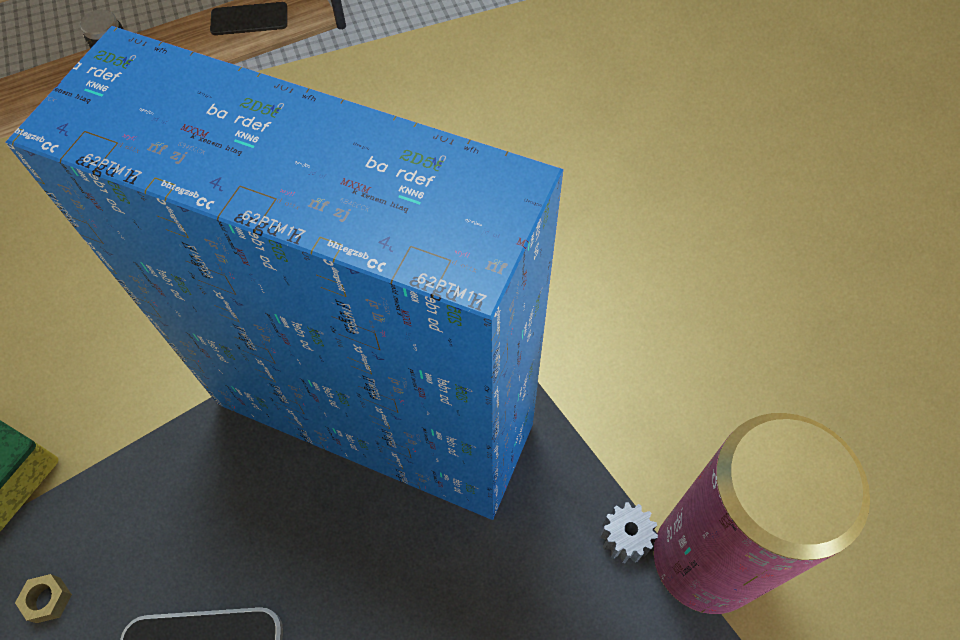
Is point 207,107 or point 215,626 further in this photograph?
point 215,626

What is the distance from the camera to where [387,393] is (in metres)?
0.300

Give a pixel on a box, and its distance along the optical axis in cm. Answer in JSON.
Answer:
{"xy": [313, 256], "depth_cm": 22.4}

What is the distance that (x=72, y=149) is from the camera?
0.243m

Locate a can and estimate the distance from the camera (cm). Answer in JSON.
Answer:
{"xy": [762, 513], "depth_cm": 26.8}

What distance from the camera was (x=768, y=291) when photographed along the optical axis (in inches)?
18.30

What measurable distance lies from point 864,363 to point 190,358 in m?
0.362

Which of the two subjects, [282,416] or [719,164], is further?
[719,164]

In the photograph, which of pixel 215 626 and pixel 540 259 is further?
pixel 215 626

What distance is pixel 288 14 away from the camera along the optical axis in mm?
1487

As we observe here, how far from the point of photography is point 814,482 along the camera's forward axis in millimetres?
273

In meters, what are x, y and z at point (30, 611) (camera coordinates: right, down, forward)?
(-0.215, 0.140, 0.375)

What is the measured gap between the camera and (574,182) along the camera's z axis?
1.659 feet

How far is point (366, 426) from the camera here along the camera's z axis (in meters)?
0.350

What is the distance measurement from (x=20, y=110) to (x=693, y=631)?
4.769ft

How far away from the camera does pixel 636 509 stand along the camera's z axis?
0.386 m

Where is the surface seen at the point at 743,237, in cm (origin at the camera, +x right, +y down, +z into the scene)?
(16.3, -5.1, 48.3)

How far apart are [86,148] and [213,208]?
49 mm

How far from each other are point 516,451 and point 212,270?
0.188 metres
